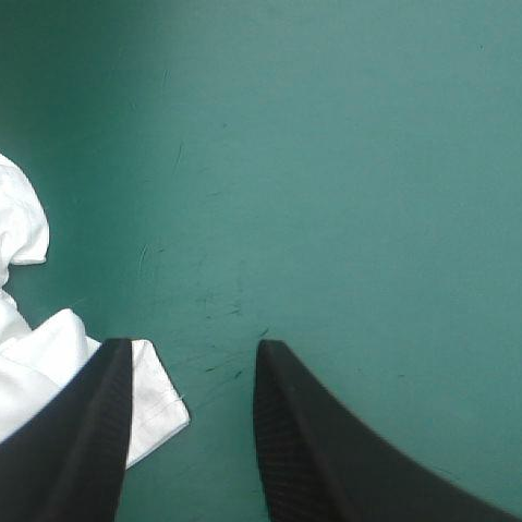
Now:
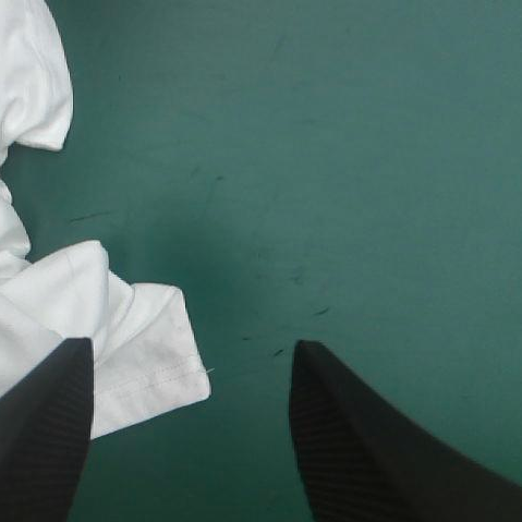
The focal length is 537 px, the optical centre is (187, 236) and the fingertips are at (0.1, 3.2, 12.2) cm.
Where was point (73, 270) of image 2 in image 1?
[54, 333]
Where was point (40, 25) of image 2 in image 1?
[15, 181]
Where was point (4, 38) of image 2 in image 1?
out of view
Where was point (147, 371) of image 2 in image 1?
[137, 414]
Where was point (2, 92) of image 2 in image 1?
out of view
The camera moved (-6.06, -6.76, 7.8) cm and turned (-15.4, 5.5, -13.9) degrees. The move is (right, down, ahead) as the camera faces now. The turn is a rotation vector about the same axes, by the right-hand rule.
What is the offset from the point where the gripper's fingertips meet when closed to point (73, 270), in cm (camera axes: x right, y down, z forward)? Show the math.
Same point in image 1: (54, 333)
Lens distortion: small
With the camera's turn undone = (54, 333) rotated by (15.4, -5.5, 13.9) degrees = (-4, 147)
Parallax in y = 147 - 270 = -123 px
Pixels from centre = 147 - 236 = -89 px
Depth = (focal length × move down - pixels from centre × move ahead) / parallax = (537 × (-6.76) - (-89) × 7.8) / (-123) = (-3630.12 - (-694.2)) / (-123) = -2935.92 / (-123) = 23.9 cm
Right of the camera = (x - centre x) × depth / focal length = (73 - 187) × 23.9 / 537 = -5.1 cm
Down from the camera = (y - centre y) × depth / focal length = (270 - 236) × 23.9 / 537 = 1.5 cm
Offset = (right, down, depth) - fingertips = (-5.1, 1.5, 23.9) - (0.1, 3.2, 12.2) = (-5.2, -1.7, 11.7) cm
Between the fingers? no
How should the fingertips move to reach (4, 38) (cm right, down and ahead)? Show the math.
Same point in image 1: out of view, so can't triangulate
Estimated depth ≈ 28.1 cm
Right of the camera ≈ -9.4 cm
Down from the camera ≈ -10.3 cm
Offset = (right, down, depth) - fingertips = (-9.4, -10.3, 28.1) - (0.1, 3.2, 12.2) = (-9.5, -13.5, 15.9) cm
Between the fingers? no
